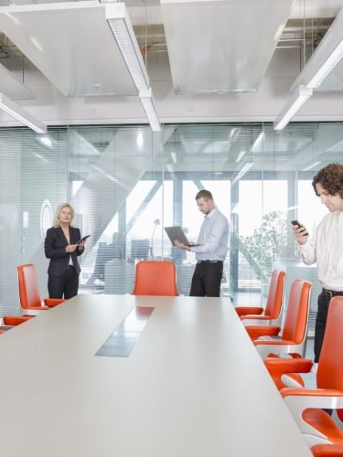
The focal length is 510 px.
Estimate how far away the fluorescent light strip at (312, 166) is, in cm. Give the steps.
Edge pixels: (303, 171), (320, 161)
True size ≈ 27.1 cm
Apparent size = √((320 - 303)² + (171 - 161)²) = 20 px
Distance from the camera = focal length · true size / apparent size = 510 · 27.1 / 20 = 691.0 cm
